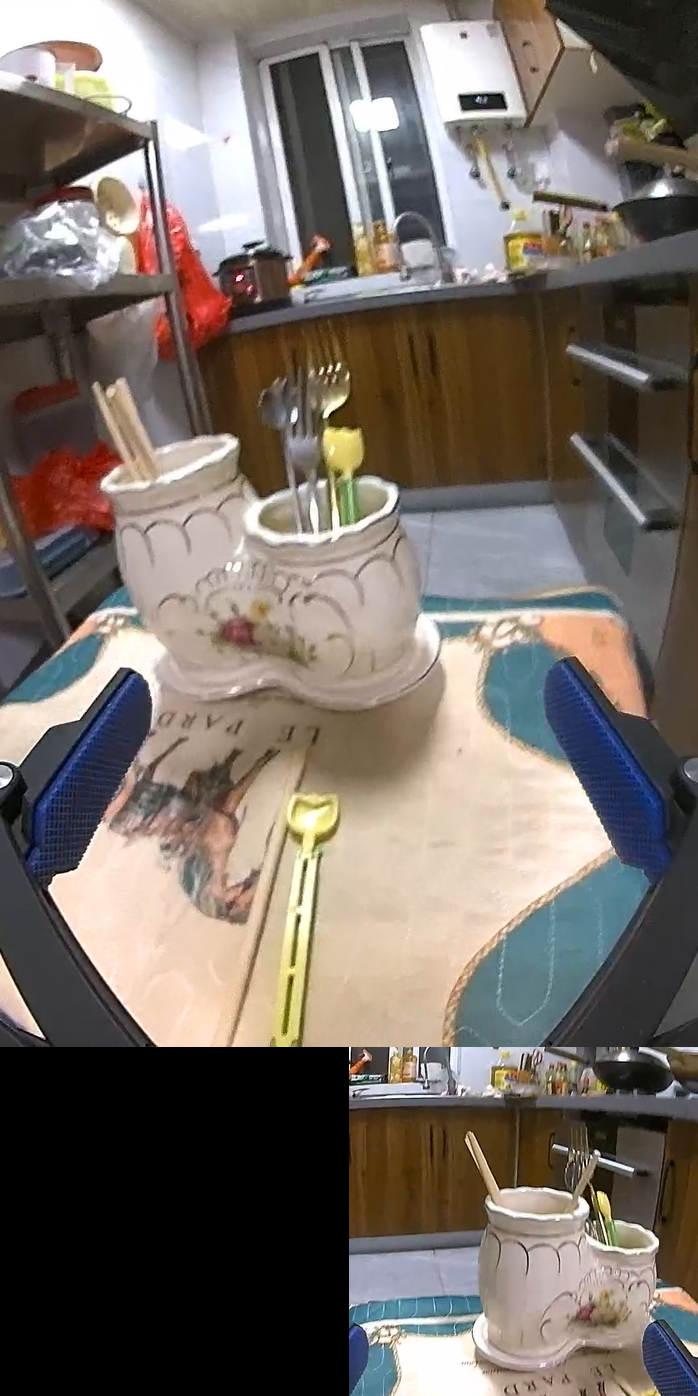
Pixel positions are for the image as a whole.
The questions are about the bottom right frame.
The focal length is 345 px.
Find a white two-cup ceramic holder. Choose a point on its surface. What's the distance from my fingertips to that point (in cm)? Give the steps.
Where the fingertips would meet: at (501, 1321), depth ~ 13.1 cm
White two-cup ceramic holder: at (558, 1281), depth ~ 25.7 cm
Ahead = object depth - fingertip depth = 25.7 - 13.1 = 12.6 cm
Right of the fingertips ~ 4.3 cm
Down from the fingertips ~ 0.3 cm
Distance = sqrt(ahead**2 + right**2 + down**2) = sqrt(12.6**2 + 4.3**2 + 0.3**2) = 13.3 cm
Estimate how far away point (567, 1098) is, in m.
1.114
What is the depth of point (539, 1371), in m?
0.299
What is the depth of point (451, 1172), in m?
1.686
